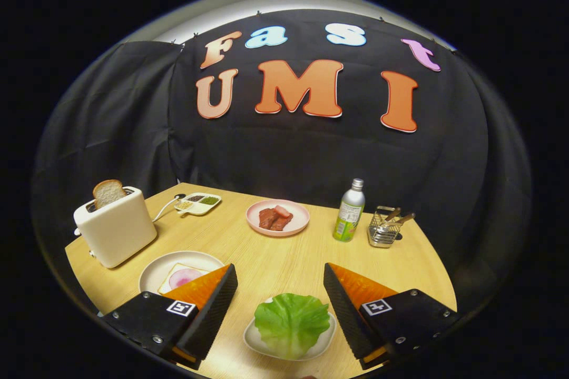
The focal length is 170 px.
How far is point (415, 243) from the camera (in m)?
0.378
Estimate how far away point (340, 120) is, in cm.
56.7
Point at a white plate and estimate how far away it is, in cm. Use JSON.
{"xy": [169, 263], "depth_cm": 28.8}
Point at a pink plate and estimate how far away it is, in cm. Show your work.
Pixel: (294, 227)
Endpoints: (246, 218), (309, 218)
Size in the image = 309 − 246 = 63 px
Actual size ≈ 18.9 cm
Distance from the camera = focal length × actual size ÷ size in the image = 170 × 18.9 ÷ 63 = 51.0 cm
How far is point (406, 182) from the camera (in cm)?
56.3
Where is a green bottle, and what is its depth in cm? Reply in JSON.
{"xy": [349, 211], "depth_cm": 39.0}
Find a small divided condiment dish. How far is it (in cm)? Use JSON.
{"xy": [198, 203], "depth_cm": 58.0}
